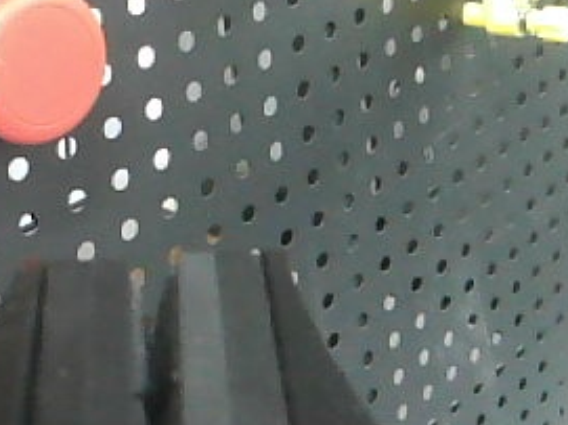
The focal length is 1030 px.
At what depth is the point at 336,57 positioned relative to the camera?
34.3 cm

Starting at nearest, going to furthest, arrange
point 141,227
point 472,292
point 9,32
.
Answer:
point 9,32
point 141,227
point 472,292

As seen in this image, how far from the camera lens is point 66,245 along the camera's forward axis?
11.09 inches

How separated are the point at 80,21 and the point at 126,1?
3.7cm

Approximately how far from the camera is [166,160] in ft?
0.989

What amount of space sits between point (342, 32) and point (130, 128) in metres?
0.091

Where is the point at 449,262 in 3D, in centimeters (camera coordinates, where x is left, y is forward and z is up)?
(-6.3, 41.6, -1.8)

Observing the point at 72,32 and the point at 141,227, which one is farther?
the point at 141,227

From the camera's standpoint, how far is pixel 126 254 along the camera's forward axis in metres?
0.297

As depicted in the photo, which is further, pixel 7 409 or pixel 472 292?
pixel 472 292

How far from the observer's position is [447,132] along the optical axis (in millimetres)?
396

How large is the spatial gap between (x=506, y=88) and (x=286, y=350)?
34.2 centimetres

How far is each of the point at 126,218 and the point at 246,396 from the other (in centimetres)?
20.9

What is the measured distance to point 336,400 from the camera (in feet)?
0.298

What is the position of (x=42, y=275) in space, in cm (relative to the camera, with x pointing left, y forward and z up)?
(2.4, 10.5, -0.7)

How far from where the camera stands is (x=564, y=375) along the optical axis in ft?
1.655

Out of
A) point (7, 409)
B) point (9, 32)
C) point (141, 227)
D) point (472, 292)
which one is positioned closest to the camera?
point (7, 409)

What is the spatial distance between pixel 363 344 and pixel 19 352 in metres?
0.303

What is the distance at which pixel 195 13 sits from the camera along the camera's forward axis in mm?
294

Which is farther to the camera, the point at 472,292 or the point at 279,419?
the point at 472,292

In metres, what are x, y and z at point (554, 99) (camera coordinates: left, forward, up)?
(-0.112, 0.449, 0.048)

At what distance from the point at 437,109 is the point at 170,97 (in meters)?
0.129

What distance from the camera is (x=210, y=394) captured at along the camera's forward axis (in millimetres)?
88
